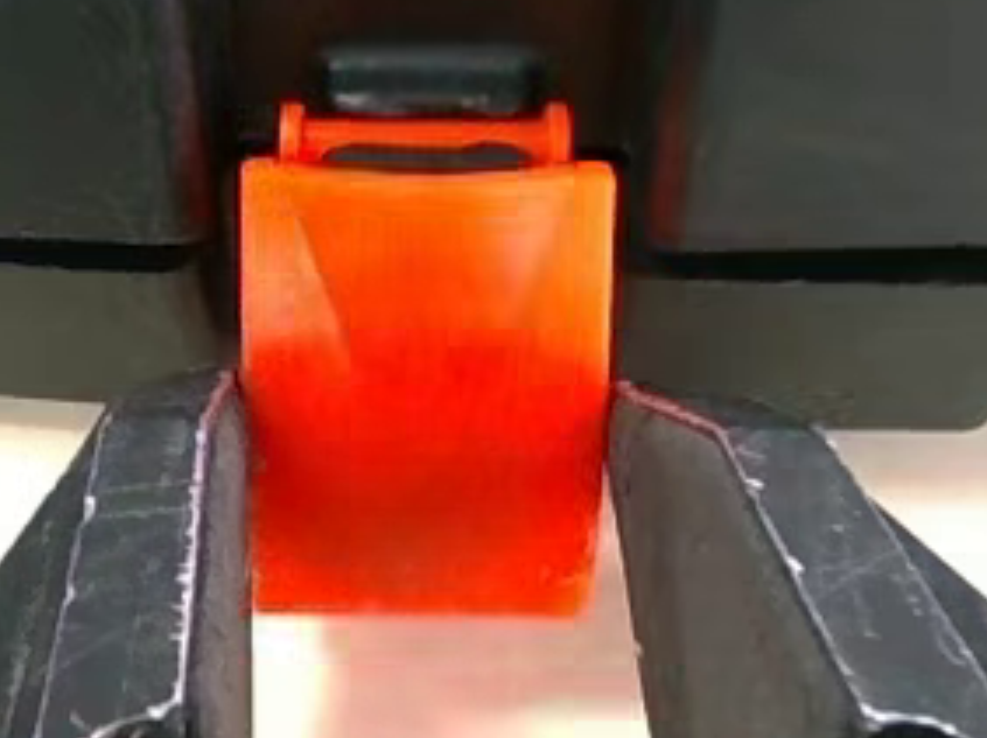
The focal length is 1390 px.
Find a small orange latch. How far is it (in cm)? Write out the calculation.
Pixel: (421, 379)
Endpoints: (428, 117), (428, 613)
Apparent size = 613 − 117 = 496 px
Actual size ≈ 3.9 cm
Distance = focal length × actual size / apparent size = 1390 × 3.9 / 496 = 10.9 cm
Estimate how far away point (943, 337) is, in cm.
12.0
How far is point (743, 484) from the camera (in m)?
0.080
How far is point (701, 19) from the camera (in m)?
0.095
